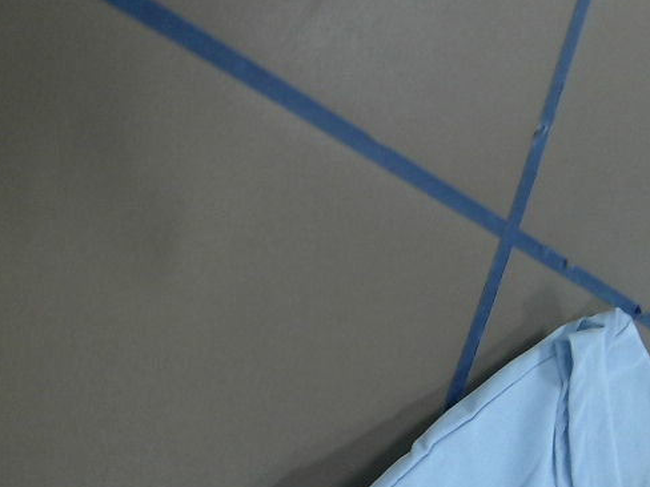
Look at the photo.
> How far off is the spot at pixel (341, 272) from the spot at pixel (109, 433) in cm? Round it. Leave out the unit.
11
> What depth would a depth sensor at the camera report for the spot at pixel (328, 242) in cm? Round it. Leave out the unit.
25
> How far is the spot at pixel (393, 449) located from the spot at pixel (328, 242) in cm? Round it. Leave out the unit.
10
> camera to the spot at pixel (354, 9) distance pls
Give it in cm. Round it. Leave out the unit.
25
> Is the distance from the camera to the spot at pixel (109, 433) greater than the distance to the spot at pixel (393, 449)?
No
